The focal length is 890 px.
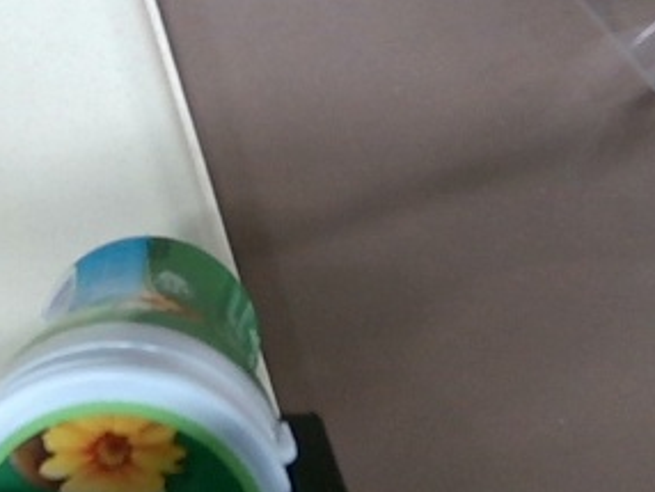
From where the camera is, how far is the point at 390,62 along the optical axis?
0.314 meters

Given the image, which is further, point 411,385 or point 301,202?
point 411,385

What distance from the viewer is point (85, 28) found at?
0.298 meters

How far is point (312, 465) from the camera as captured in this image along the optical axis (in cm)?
13.0

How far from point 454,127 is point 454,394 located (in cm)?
10.2

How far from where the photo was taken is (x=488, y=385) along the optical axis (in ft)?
1.150

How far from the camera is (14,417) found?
12.4 centimetres

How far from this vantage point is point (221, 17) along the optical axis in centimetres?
30.4

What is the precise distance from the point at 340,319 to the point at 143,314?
0.197 metres

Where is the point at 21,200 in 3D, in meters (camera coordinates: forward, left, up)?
(0.312, 0.112, 0.016)

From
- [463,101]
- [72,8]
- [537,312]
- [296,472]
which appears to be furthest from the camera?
[537,312]

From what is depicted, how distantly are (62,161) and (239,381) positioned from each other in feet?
0.651

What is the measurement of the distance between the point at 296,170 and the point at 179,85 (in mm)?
53

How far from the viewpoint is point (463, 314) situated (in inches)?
13.47

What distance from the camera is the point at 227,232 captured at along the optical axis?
32.5 cm

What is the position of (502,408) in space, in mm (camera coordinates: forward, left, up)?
(353, -64, -60)

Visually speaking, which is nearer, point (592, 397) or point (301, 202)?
point (301, 202)

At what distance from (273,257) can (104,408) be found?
0.674ft

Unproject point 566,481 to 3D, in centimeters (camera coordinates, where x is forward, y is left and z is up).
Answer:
(36.4, -8.9, -8.8)

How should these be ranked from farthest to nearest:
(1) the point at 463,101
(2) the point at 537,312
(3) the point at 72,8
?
(2) the point at 537,312, (1) the point at 463,101, (3) the point at 72,8

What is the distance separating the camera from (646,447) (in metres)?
0.363

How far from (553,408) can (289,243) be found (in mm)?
118

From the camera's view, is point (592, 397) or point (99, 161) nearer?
point (99, 161)
